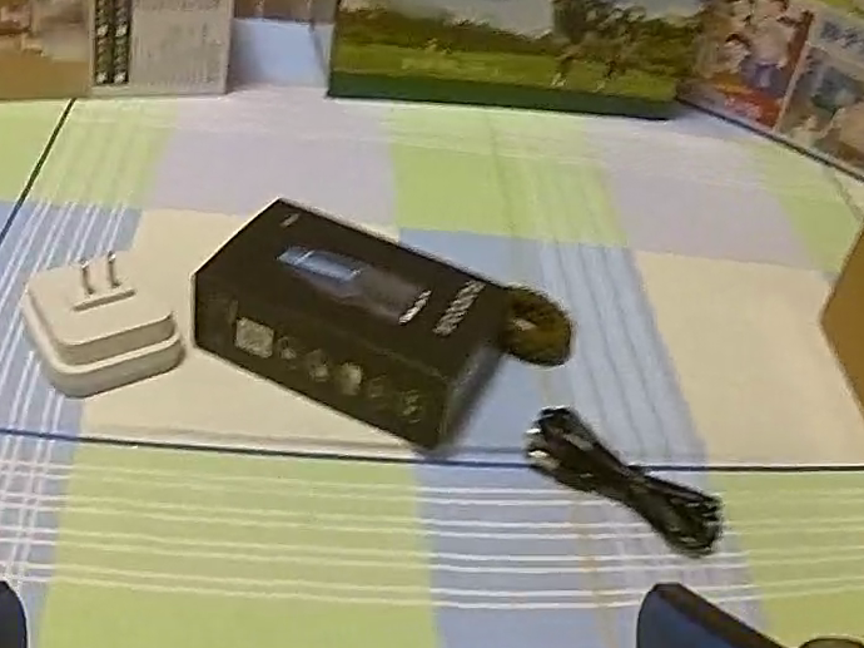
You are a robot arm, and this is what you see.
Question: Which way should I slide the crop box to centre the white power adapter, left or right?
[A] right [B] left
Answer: [B]

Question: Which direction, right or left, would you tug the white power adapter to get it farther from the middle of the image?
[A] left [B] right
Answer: [A]

